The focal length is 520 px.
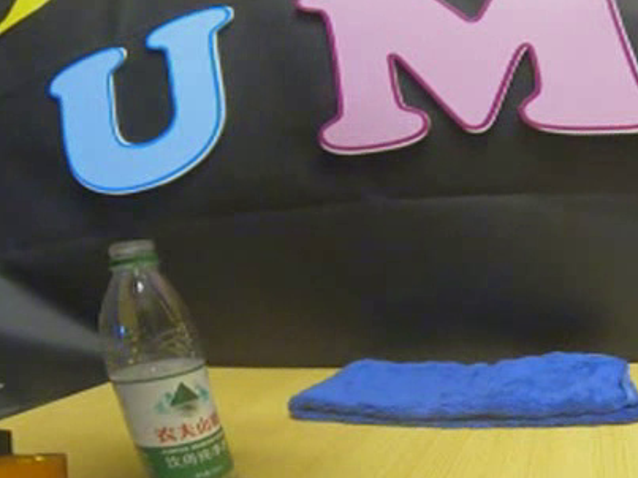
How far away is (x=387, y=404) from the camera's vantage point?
47.0cm

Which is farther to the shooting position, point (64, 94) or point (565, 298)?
point (64, 94)

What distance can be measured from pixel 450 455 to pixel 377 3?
586 mm

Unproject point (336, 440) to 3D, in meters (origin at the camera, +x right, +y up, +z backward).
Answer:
(0.011, -0.206, -0.425)

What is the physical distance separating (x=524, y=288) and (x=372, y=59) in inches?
14.42

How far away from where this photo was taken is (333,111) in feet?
2.01

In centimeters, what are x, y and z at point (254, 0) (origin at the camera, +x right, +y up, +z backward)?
(-10.7, 38.7, -64.3)

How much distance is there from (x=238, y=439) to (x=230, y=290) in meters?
0.28

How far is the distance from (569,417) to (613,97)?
396 mm

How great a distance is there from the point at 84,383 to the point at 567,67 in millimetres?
877

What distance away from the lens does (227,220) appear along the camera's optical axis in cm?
67.6

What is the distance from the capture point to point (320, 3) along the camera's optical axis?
61.1 centimetres

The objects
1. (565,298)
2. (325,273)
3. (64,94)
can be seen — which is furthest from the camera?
(64,94)

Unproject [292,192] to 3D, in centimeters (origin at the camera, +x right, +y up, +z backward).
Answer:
(-3.5, 6.8, -64.6)

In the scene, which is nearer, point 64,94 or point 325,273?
point 325,273

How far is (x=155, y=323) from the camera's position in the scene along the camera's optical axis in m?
0.29

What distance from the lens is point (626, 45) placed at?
46.3 cm

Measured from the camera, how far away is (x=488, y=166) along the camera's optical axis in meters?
0.55

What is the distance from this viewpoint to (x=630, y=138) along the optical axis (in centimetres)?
47.9

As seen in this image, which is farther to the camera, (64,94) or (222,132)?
(64,94)

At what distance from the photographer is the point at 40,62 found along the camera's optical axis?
0.80 m

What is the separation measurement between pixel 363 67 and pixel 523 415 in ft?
1.58

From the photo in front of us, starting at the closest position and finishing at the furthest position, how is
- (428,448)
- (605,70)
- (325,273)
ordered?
(428,448) → (605,70) → (325,273)
